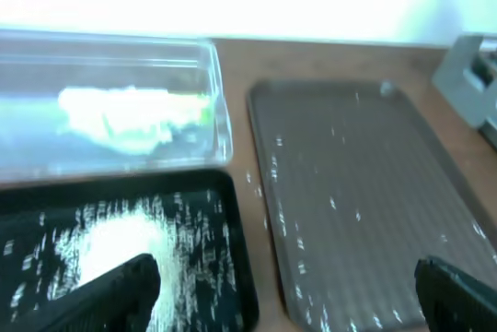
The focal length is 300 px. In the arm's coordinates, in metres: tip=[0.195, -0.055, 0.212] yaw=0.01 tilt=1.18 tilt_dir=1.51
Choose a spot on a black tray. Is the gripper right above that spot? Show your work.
Black tray: pixel (213, 197)
Going straight down, the gripper lands: below the picture
Offset right in the picture: about -0.053 m
Offset up in the picture: about 0.170 m
Picture right, in the arm's axes = (cos(yaw), sin(yaw)) = (cos(0.01), sin(0.01)) = (1.000, 0.010)
Picture up, in the arm's axes = (-sin(yaw), cos(yaw)) = (-0.010, 1.000)
Move = offset right * picture right + offset up * picture up = -0.053 * (1.000, 0.010) + 0.170 * (-0.010, 1.000) = (-0.055, 0.169) m
Target = tip + move = (0.195, -0.055) + (-0.055, 0.169) = (0.140, 0.114) m
Distance to move = sqrt((-0.055)^2 + 0.169^2) = 0.178 m
Lined up (within 0.02 m)? 0.178 >= 0.02, so no
